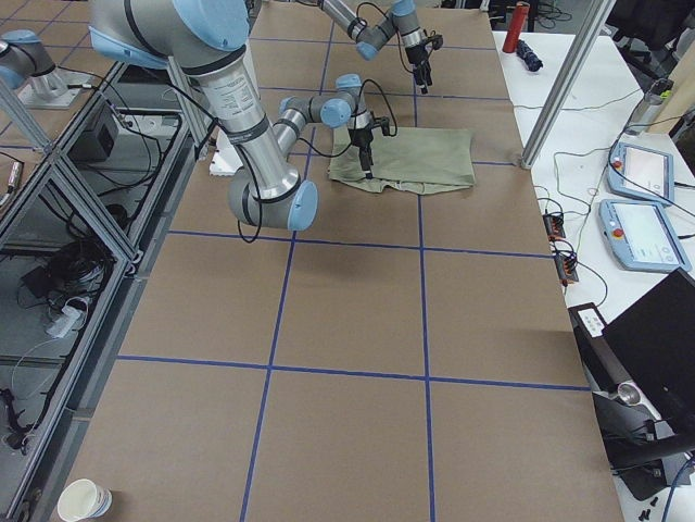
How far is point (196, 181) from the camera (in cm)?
139.7
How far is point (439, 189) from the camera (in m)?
1.38
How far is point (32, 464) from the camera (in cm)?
155.6
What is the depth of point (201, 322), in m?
1.09
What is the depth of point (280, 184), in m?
0.85
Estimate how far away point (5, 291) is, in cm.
197.2
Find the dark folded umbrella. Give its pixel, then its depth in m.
(533, 62), 1.963 m
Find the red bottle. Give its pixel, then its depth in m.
(519, 19), 1.946 m
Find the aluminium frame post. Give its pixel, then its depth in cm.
(584, 41), 105.3 cm
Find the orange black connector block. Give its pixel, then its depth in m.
(554, 222), 1.365 m
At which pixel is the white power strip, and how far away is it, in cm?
(70, 315), 184.3 cm
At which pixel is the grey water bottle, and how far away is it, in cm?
(648, 110), 160.4 cm
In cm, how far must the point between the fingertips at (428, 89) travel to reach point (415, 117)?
11.5
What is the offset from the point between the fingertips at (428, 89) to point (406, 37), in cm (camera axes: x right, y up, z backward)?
-10.3, 13.5, 12.4
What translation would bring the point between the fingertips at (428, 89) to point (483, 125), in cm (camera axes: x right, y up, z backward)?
22.5, -12.9, -3.1
